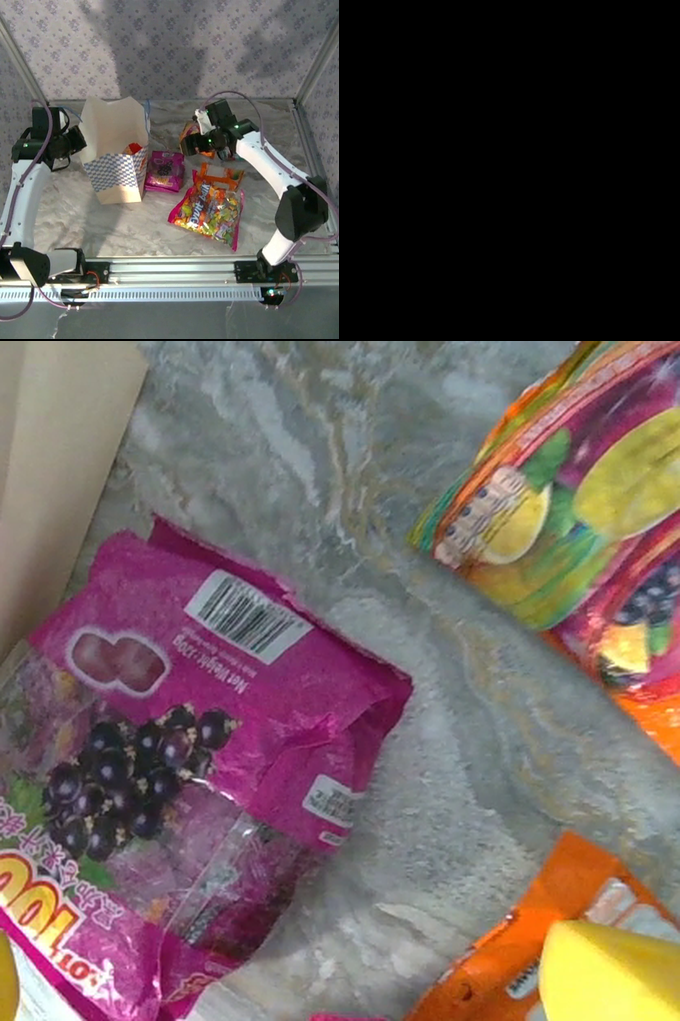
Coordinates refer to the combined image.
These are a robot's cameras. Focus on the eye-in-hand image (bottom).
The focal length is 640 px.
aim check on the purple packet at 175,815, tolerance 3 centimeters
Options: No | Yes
No
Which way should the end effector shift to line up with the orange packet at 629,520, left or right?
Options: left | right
right
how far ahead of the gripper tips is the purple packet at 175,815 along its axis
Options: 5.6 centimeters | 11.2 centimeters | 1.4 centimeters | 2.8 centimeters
11.2 centimeters
